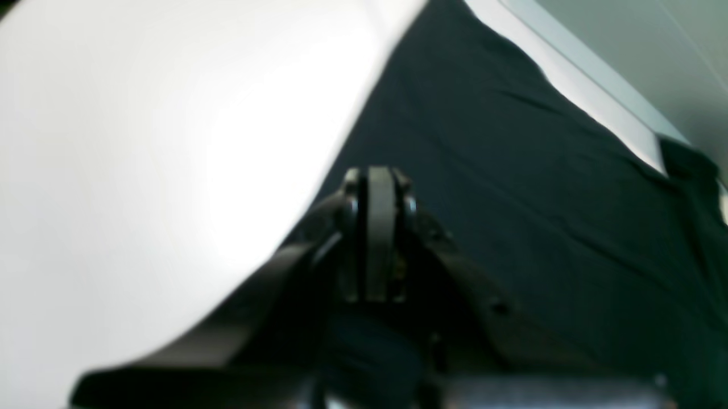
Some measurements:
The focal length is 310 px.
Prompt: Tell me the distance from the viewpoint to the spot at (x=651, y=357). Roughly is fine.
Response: 32 cm

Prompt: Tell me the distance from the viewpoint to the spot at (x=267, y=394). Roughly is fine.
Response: 4 cm

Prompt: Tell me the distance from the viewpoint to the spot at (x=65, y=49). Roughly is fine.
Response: 20 cm

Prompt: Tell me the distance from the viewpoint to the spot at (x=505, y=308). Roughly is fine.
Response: 6 cm

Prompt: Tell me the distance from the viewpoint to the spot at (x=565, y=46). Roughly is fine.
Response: 44 cm

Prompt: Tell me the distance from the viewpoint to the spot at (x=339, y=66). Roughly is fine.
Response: 28 cm

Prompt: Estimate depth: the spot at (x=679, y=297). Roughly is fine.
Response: 38 cm

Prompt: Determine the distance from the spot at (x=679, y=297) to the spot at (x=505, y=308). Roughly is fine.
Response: 48 cm

